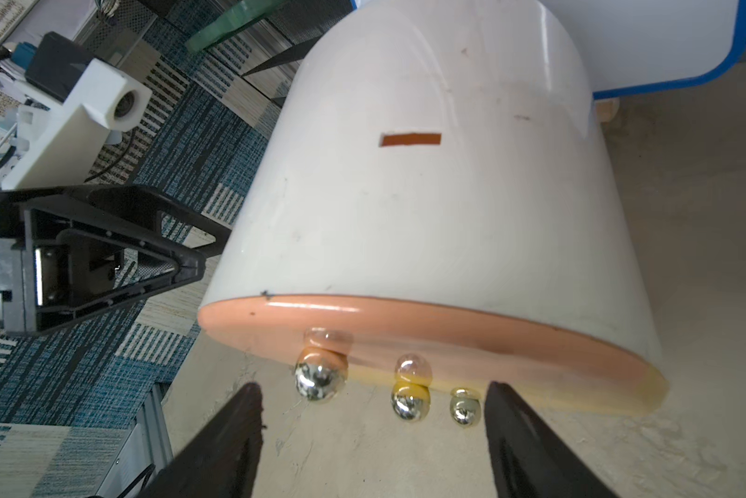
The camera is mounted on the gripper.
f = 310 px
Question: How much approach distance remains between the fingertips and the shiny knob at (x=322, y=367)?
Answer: 2.8 centimetres

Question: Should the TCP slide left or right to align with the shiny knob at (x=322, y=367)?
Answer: Left

